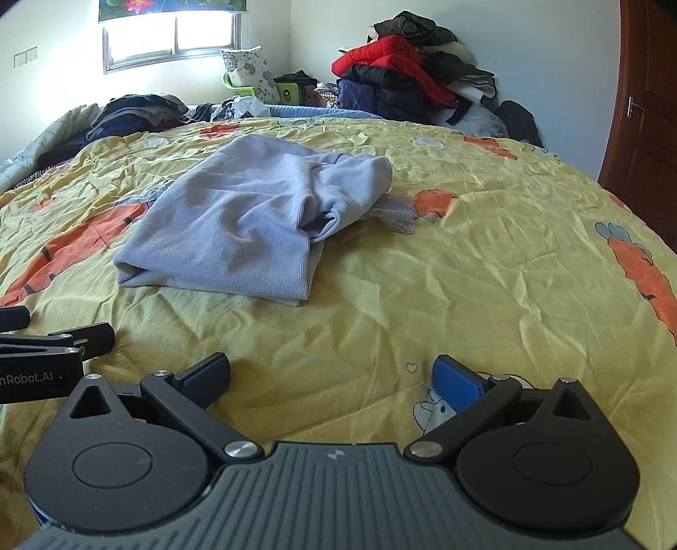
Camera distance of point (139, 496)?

about 0.036 m

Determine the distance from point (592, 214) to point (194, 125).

about 0.896 m

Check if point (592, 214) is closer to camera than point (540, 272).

no

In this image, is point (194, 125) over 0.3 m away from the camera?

yes

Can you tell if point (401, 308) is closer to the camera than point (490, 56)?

yes

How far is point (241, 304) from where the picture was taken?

about 0.175 m

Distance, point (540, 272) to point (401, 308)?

about 0.131 m

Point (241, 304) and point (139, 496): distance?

about 0.142 m

